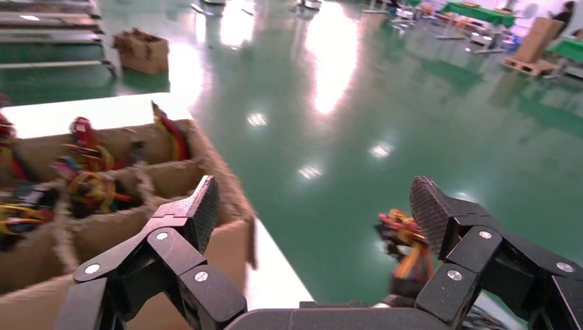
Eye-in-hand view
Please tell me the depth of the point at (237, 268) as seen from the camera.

around 385 millimeters

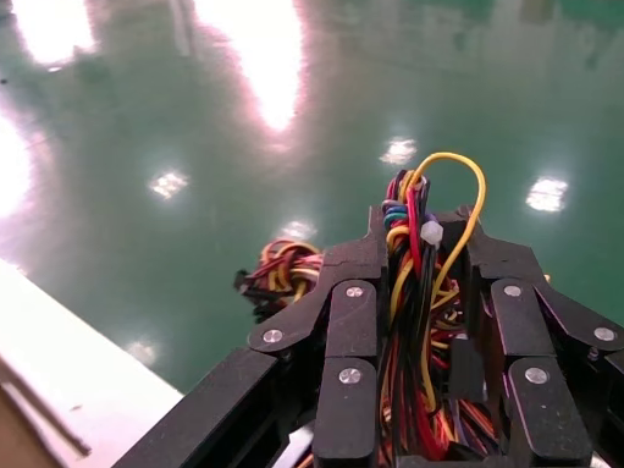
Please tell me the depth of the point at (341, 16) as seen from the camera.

around 4205 millimeters

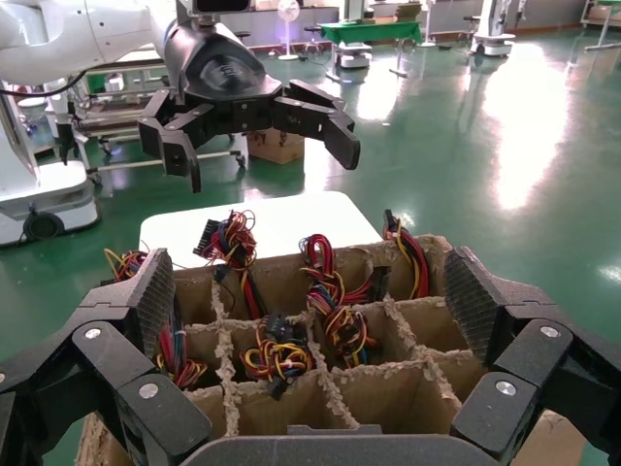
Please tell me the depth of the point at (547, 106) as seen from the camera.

around 4368 millimeters

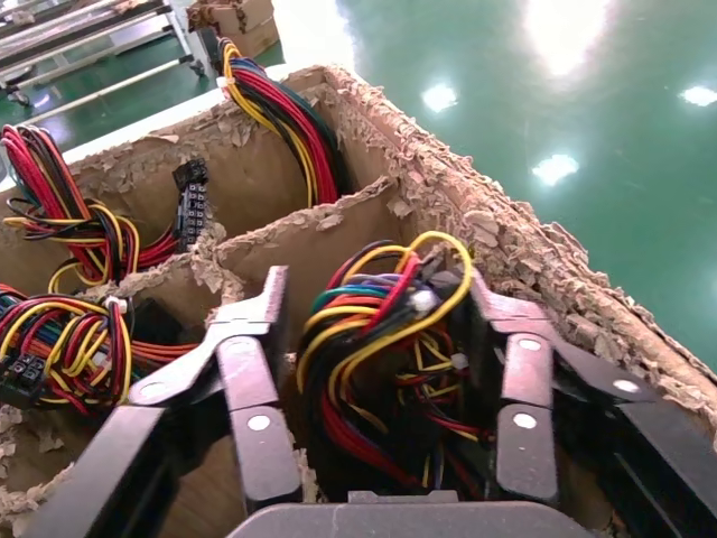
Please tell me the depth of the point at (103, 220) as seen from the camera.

around 237 millimeters

